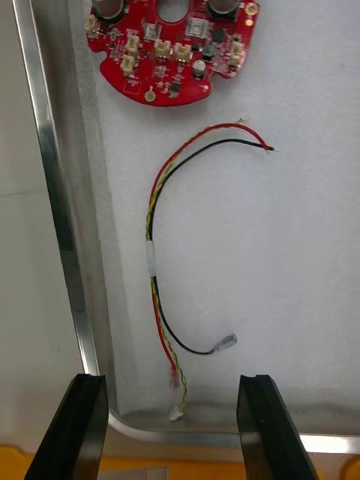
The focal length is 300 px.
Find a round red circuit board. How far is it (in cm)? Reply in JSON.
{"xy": [169, 53], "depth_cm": 15.9}
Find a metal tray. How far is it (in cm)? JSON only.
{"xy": [59, 225], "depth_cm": 17.8}
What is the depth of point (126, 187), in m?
0.193
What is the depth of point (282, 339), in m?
0.195
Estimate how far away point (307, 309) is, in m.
0.188
